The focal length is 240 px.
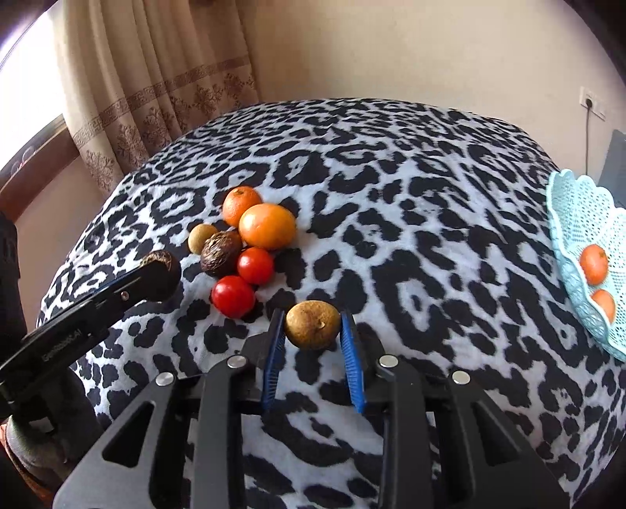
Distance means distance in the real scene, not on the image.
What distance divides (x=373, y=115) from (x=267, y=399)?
0.425m

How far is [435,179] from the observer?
219mm

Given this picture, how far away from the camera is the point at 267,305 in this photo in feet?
0.542

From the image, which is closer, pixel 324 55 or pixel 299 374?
pixel 299 374

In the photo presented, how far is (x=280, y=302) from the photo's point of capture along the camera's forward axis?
6.51 inches

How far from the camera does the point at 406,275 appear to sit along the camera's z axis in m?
0.162

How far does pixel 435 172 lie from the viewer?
22.5 centimetres

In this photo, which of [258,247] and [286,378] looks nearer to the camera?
[286,378]

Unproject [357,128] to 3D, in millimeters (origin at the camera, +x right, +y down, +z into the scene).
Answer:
(71, -193, 321)

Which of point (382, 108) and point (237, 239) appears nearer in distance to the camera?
point (237, 239)

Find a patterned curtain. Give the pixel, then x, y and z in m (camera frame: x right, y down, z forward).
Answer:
[157,98], at (-0.495, -0.512, 0.533)

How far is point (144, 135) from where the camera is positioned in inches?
20.76

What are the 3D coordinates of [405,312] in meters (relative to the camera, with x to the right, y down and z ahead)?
(0.062, 0.036, 0.145)

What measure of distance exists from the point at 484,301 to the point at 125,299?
0.234m

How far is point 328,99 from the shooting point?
42.0 cm

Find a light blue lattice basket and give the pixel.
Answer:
(575, 219)

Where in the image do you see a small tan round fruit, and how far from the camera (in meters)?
[312,327], 0.109 meters

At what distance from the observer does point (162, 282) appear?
0.466ft

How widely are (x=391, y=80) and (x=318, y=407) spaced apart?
40.44 inches

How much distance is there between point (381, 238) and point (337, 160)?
12.1 cm
